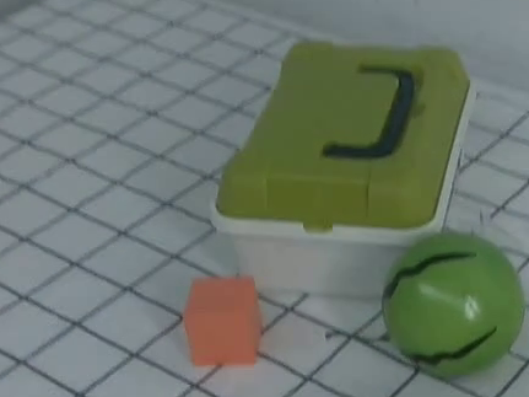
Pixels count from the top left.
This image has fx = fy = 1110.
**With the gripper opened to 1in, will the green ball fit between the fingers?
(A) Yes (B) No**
(B) No

